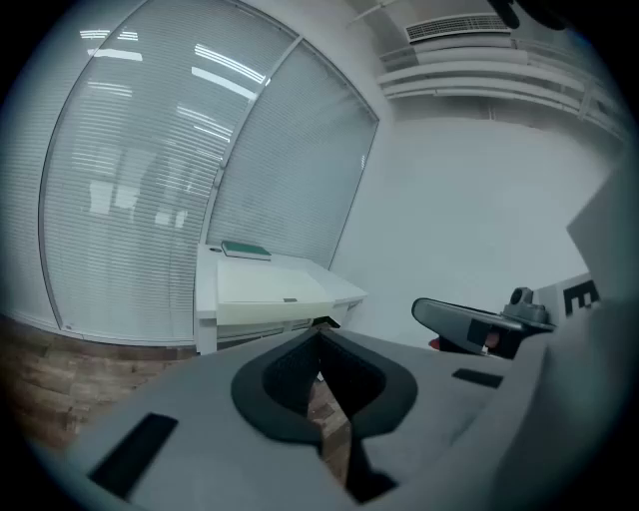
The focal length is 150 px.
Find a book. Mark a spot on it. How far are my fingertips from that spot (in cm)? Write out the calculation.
Where the fingertips would meet: pixel (331, 324), depth ≈ 11.0 cm
Book: pixel (246, 250), depth ≈ 78.4 cm
Ahead = object depth − fingertip depth = 78.4 − 11.0 = 67.4 cm
Right of the fingertips ≈ -42.0 cm
Down from the fingertips ≈ -8.0 cm
Total distance = √(ahead² + right² + down²) = √(67.4² + (-42.0)² + (-8.0)²) = 79.8 cm
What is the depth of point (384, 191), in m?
1.202
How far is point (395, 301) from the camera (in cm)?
105.9
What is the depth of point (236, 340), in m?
1.015
